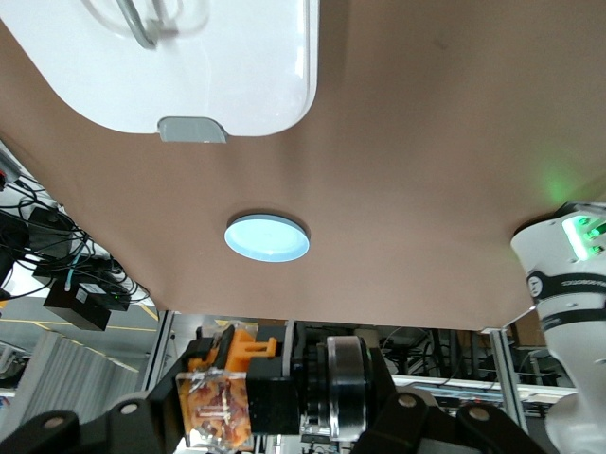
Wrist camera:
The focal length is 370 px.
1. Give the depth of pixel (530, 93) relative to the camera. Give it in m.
Depth: 0.458 metres.
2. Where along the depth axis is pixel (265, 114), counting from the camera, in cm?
Estimated at 32.5 centimetres.
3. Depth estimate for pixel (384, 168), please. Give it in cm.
Close to 59.6 centimetres.
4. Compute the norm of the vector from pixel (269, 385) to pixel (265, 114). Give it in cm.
Best guess: 25.8 centimetres.
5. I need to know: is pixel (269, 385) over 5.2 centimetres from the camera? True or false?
True.
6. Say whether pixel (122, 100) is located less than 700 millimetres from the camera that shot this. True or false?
True.
